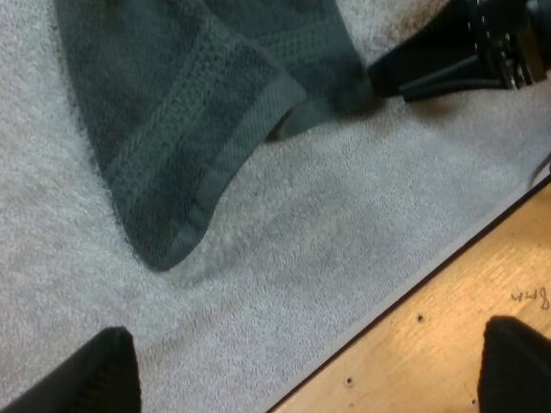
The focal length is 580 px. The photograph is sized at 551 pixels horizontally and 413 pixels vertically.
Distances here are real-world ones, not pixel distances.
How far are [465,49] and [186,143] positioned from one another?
0.557 feet

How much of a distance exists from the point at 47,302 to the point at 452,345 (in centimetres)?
25.7

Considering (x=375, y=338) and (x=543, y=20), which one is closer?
(x=543, y=20)

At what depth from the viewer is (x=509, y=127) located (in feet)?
1.500

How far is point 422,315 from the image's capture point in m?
0.391

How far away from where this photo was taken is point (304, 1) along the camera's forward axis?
41.1 centimetres

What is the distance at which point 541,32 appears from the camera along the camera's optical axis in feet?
1.027

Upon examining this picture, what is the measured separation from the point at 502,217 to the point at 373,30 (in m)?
0.169

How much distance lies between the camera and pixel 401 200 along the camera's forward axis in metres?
0.406

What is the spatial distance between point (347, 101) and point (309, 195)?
7.6 cm

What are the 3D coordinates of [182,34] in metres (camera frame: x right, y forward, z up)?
(-0.058, 0.369, 0.107)

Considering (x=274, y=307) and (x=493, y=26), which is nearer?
(x=493, y=26)

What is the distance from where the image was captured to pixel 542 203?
0.452 meters

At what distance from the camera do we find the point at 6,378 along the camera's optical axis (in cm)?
29.8

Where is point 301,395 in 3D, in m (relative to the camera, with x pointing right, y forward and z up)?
(0.015, 0.348, -0.113)

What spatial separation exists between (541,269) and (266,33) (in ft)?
0.873

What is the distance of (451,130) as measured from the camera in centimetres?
43.6

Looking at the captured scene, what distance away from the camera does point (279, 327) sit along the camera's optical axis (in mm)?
354

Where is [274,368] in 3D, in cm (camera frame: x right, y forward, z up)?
(-0.1, 34.8, -9.6)

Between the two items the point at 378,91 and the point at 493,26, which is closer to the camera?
the point at 493,26

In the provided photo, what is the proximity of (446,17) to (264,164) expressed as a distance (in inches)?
5.40
